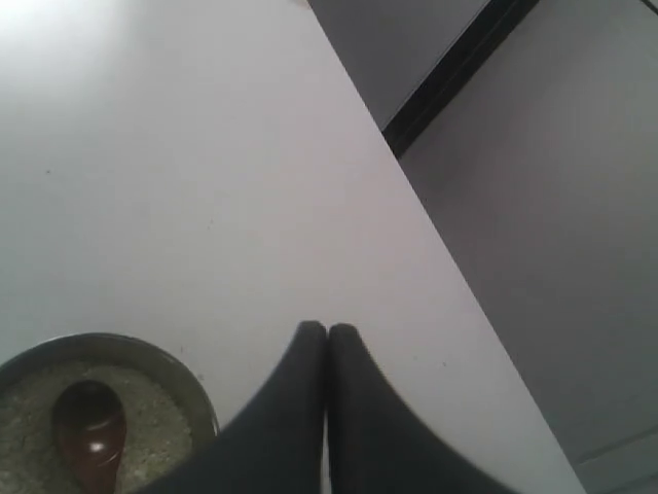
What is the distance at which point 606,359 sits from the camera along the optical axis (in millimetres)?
911

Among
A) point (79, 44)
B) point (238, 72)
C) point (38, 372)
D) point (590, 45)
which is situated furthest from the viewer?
point (590, 45)

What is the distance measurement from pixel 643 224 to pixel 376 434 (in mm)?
955

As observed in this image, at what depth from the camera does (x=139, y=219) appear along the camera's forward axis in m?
0.483

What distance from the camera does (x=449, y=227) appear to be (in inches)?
46.49

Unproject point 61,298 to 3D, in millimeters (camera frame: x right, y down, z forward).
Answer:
(-205, 57, 393)

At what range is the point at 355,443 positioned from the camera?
2.68 inches

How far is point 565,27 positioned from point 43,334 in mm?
1005

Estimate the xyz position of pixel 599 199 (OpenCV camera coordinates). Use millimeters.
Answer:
(489, -46, 919)

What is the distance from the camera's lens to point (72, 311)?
1.284 feet

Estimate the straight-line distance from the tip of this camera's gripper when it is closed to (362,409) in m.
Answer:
0.045

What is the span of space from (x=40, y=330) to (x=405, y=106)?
0.993 metres

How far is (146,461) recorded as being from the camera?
31.1 centimetres

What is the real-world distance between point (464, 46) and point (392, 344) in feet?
2.594

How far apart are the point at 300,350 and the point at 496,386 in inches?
22.25

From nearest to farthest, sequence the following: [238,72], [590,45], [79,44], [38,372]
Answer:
[38,372], [79,44], [238,72], [590,45]

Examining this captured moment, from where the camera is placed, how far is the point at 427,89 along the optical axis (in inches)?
46.61

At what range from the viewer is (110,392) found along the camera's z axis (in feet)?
1.041

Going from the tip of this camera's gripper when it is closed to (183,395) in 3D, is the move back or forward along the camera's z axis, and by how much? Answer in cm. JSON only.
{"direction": "forward", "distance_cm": 21.7}

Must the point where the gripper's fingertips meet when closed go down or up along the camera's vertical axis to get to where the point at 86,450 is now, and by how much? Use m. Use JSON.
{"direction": "down", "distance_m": 0.099}

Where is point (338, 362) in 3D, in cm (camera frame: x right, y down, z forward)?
(0.2, 2.5, 9.2)

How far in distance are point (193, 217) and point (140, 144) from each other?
107 mm

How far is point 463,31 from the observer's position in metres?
1.072

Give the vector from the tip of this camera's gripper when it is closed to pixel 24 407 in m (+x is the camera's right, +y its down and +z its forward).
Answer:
(-0.172, 0.072, 0.171)

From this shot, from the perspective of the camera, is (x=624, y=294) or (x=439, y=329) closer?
(x=439, y=329)

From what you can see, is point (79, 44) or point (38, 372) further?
point (79, 44)

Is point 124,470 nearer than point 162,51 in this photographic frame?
Yes
